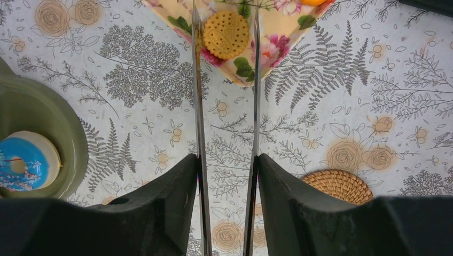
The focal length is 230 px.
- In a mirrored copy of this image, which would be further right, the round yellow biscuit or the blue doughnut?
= the blue doughnut
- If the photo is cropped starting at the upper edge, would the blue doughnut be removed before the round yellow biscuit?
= no
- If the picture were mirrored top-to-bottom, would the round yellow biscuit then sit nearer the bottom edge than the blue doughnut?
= yes
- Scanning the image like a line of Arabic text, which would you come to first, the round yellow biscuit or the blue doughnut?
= the round yellow biscuit
